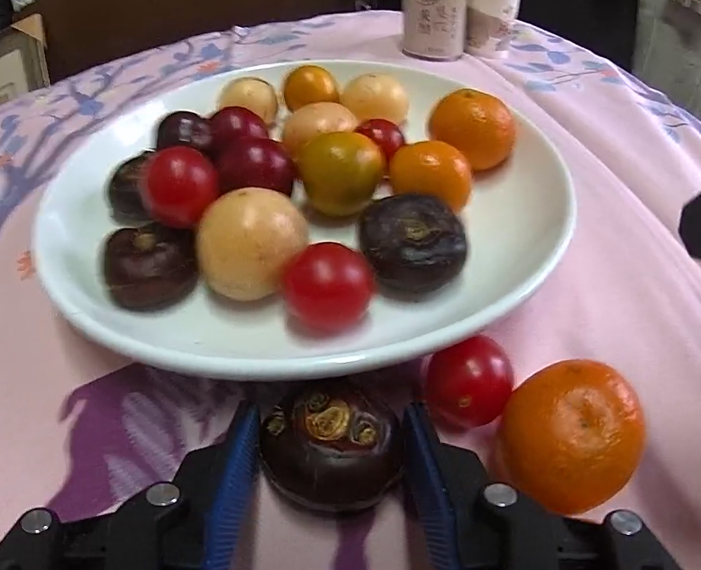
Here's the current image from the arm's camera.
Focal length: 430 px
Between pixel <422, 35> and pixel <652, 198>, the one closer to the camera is pixel <652, 198>.
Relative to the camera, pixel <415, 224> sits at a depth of 6.2 inches.
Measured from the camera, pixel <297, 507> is 4.5 inches away.
